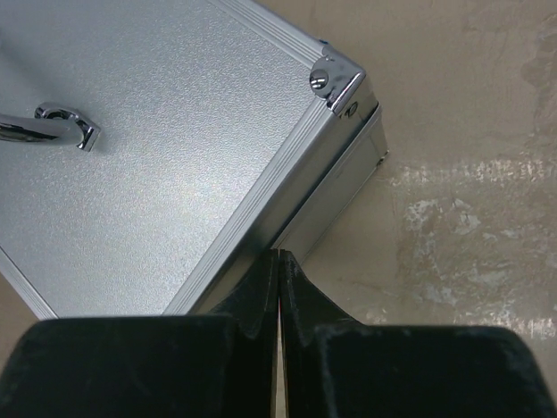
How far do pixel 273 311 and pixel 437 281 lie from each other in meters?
0.195

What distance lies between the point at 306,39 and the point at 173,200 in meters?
0.072

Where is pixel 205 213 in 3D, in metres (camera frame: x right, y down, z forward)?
(-0.026, 0.001, 0.125)

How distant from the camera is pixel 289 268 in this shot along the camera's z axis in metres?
0.117

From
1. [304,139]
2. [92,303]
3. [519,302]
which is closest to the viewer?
[304,139]

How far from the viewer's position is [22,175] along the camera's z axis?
15.5 cm

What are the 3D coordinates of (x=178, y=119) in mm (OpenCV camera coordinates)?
(-37, -33, 131)

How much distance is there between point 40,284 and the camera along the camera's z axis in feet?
0.486

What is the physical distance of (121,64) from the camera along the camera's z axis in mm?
141

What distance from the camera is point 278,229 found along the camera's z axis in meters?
0.140

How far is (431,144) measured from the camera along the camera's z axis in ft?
0.801

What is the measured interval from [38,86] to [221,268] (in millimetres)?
116

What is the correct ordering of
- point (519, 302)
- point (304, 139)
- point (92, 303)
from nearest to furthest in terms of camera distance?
point (304, 139), point (92, 303), point (519, 302)

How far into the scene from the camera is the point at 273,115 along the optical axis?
0.383 ft

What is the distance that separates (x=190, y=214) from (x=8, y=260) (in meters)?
0.095

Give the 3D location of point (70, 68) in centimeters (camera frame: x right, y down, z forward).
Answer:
(-8.8, -6.0, 14.9)

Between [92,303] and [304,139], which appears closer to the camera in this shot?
[304,139]

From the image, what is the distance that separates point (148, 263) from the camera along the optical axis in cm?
13.1

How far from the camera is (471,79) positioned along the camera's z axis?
0.774ft

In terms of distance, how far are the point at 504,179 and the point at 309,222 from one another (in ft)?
0.491

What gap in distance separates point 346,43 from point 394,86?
50 mm

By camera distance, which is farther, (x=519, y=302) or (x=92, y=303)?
(x=519, y=302)

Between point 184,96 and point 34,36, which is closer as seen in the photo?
point 184,96
